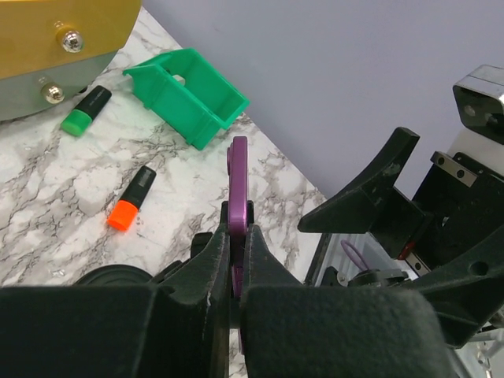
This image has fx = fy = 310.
> Which side should the gripper move toward to decrease its distance from the orange highlighter @ [124, 212]?
Left.
> In camera-relative terms, what left/right, up/down and forward/back movement carries the green highlighter @ [77, 121] to the position of the orange highlighter @ [124, 212]?
72mm right, 117mm down, 21mm back.
